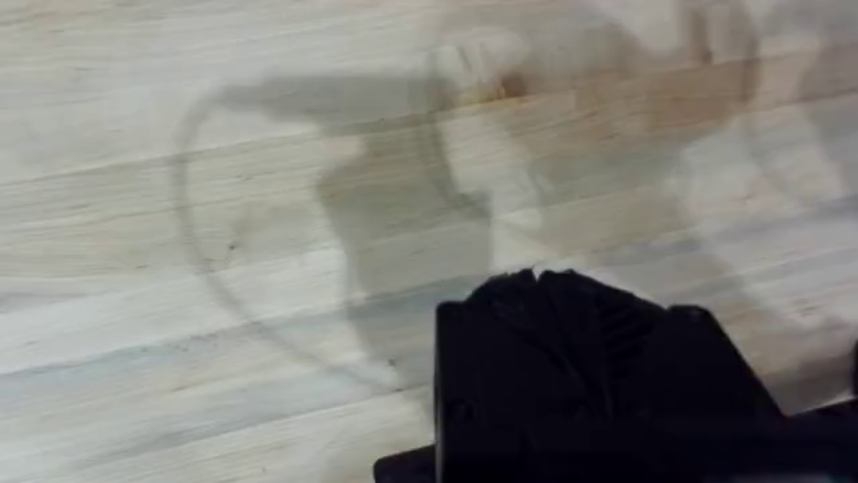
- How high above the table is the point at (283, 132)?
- It's 0 mm up.
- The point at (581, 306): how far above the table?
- It's 266 mm up.
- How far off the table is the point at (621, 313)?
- Its height is 272 mm.
